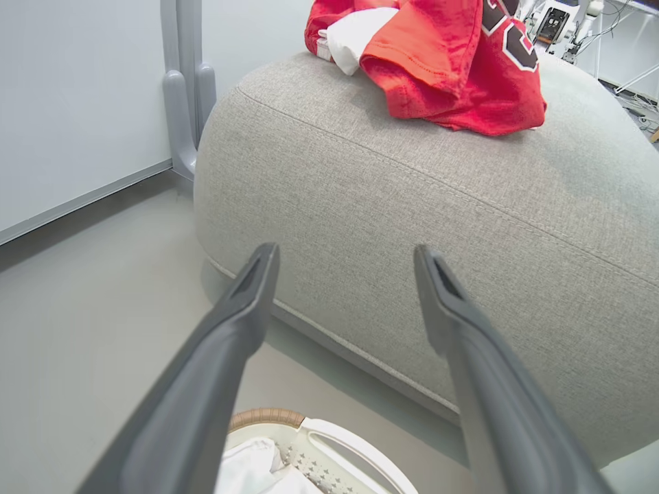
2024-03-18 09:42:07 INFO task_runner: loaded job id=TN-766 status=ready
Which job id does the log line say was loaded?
The log line says job TN-766 was loaded.
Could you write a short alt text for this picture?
A gripper reaches toward a grey upholstered seat with clothing on top and a laundry basket on the floor below.
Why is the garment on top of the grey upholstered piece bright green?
It's red, not green.
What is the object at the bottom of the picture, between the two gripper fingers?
It is a cream-coloured basket with white cloth inside.
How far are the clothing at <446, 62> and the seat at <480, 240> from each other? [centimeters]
15.0 centimetres.
